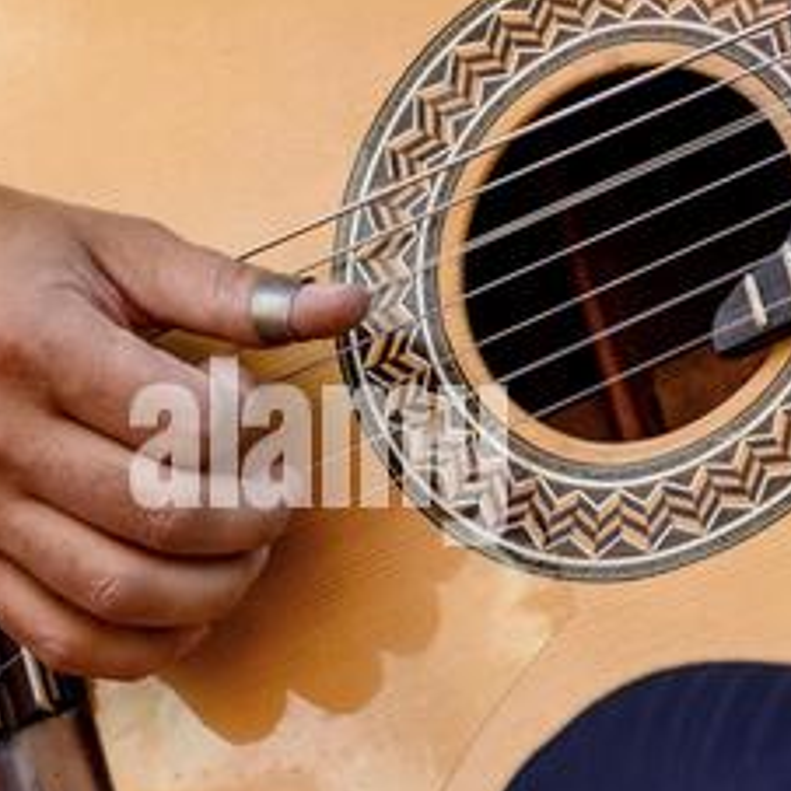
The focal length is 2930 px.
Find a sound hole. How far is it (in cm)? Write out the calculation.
Location: (624, 253)
Opposite edges: (547, 421), (705, 78)
Size in the image = sqrt((705 - 547)^2 + (421 - 78)^2) = 378 px
Actual size ≈ 8.5 cm
Distance from the camera = focal length * actual size / size in the image = 2930 * 8.5 / 378 = 65.9 cm
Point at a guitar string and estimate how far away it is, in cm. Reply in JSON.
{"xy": [558, 404], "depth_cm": 63.2}
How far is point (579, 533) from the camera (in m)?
0.613
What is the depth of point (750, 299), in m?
0.612
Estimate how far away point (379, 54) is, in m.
0.635
